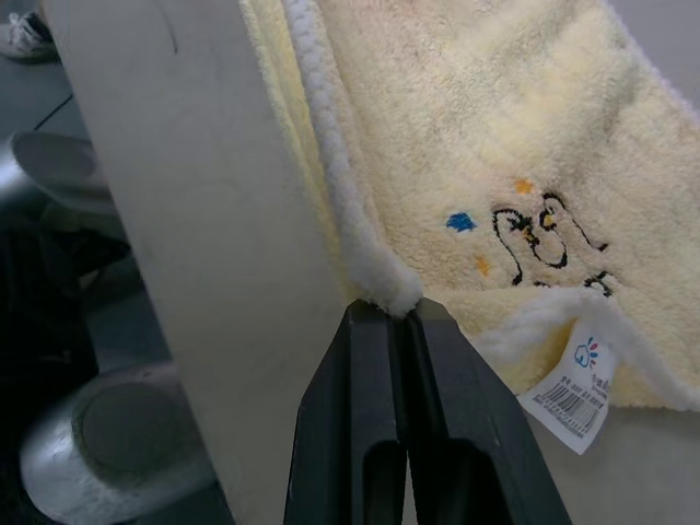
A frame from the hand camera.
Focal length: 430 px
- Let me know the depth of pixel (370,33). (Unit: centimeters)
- 14.6 centimeters
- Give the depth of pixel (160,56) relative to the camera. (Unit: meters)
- 0.214 meters
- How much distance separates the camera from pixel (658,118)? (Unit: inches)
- 6.7 inches
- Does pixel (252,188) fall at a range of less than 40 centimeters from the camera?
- Yes
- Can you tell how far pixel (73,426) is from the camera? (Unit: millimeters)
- 271 millimeters
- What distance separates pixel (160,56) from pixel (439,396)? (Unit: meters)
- 0.222 meters
